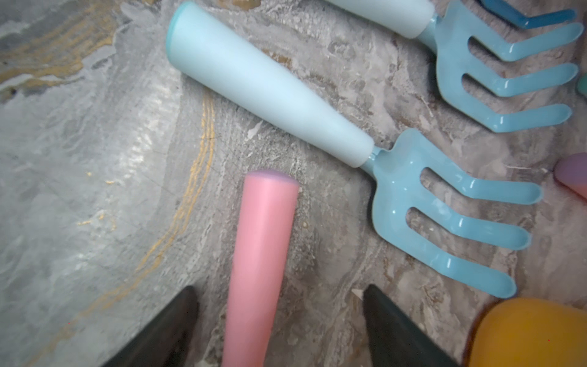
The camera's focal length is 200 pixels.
How far from the tips of my gripper is the hand rake seen at x=208, y=52, in centimetres? Return JSON.
=> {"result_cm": 10.6}
